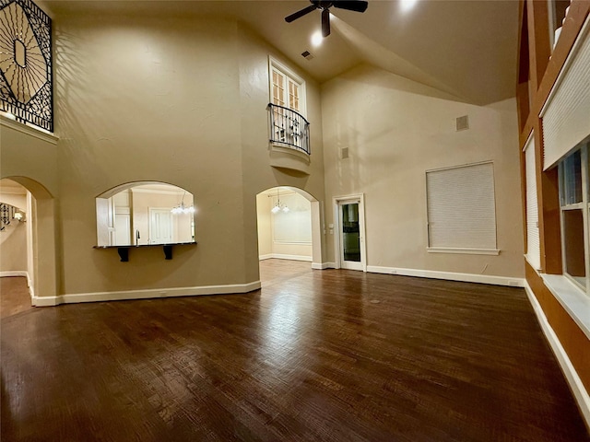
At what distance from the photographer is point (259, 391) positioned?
1841 mm

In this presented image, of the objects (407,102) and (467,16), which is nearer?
(467,16)

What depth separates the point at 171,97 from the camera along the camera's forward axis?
14.9ft

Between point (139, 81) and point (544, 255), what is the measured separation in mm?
6386

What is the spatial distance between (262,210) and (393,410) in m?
8.50

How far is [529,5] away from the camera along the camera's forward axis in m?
2.62

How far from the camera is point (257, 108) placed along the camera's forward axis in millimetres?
5047

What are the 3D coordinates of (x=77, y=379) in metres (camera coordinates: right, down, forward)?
(-1.84, 1.35, 2.07)

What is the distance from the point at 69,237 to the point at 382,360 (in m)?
5.20

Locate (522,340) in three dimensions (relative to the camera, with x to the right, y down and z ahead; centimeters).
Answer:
(233, 122, 250)

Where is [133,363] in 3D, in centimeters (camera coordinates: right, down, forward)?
(-152, 134, 230)

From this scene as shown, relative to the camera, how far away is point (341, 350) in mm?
2406

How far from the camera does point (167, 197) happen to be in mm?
9281

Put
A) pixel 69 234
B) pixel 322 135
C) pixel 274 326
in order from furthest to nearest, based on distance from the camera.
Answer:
pixel 322 135 → pixel 69 234 → pixel 274 326

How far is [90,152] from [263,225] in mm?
6000

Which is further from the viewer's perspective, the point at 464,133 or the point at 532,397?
the point at 464,133

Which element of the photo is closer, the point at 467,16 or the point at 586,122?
the point at 586,122

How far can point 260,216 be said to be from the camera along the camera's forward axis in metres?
9.62

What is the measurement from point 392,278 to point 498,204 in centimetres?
243

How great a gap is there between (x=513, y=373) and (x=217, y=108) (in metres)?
5.37

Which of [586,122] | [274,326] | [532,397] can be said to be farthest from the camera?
[274,326]

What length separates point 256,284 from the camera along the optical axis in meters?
4.83

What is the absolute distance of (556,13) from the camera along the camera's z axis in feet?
7.80
